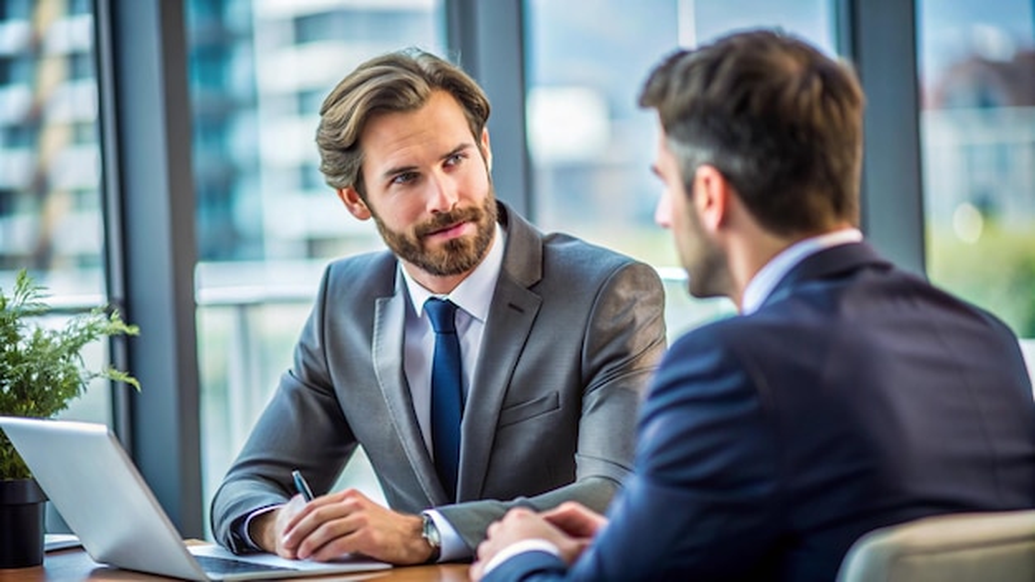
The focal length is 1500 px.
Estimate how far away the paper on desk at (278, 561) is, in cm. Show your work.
Edges: (187, 548), (391, 568)
True size ≈ 30.3 cm
Size in the image = √((391 − 187)² + (568 − 548)²) = 205 px
Distance = focal length × true size / size in the image = 1500 × 30.3 / 205 = 221.7 cm
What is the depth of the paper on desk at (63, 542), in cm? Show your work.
Edges: (43, 544), (82, 544)
True size ≈ 6.4 cm
Size in the image = 82 − 43 = 39 px
Distance = focal length × true size / size in the image = 1500 × 6.4 / 39 = 246.2 cm
